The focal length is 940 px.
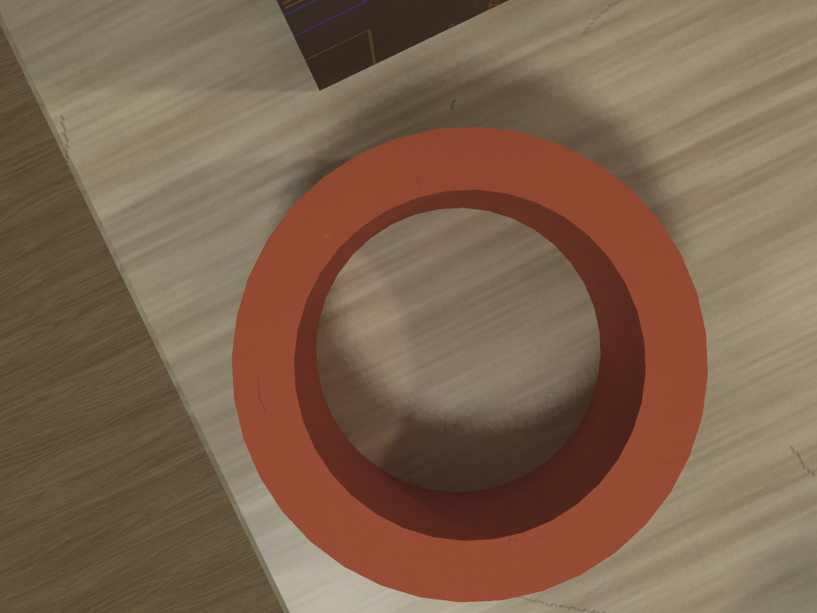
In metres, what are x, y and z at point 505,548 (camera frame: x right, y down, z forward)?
(0.021, 0.053, 0.204)

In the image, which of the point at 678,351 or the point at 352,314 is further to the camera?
the point at 352,314

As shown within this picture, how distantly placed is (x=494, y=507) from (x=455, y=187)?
0.081 metres

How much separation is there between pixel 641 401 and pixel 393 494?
6.6 cm

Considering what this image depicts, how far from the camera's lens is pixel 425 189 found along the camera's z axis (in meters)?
0.202

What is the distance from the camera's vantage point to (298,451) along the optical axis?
0.204 m

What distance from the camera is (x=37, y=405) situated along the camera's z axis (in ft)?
3.376

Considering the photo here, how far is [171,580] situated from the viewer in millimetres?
1033

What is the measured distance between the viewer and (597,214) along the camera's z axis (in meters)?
0.202

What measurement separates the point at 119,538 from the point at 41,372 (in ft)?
0.658

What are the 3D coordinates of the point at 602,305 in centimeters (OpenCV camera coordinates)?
(4.9, 0.0, 23.8)

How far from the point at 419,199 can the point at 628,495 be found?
79mm

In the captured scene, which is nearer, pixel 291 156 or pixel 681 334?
pixel 681 334

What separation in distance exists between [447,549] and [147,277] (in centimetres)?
10.9

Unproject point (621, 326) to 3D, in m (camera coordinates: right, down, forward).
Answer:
(0.050, 0.005, 0.223)

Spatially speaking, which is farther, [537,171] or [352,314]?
[352,314]

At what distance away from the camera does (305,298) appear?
0.203 meters

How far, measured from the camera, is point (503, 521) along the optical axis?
21.6cm

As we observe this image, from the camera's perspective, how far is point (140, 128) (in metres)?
0.250

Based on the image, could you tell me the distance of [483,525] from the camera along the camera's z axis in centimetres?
21.6

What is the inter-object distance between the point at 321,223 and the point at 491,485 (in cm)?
9.2
